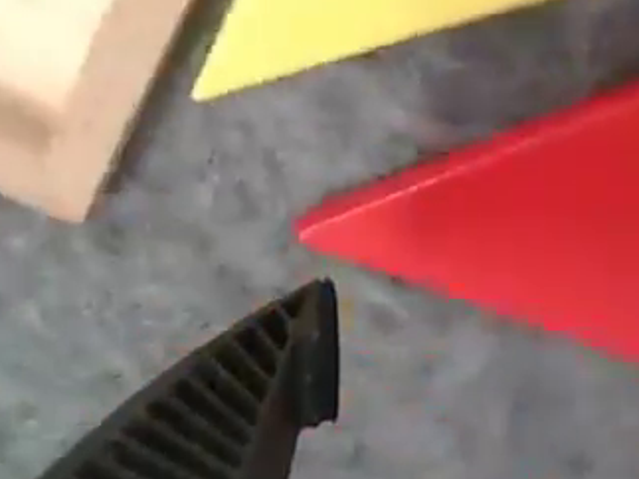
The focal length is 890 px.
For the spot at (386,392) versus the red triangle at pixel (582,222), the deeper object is the spot at (386,392).
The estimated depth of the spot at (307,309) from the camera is 12 cm.
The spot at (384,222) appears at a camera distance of 14 cm.
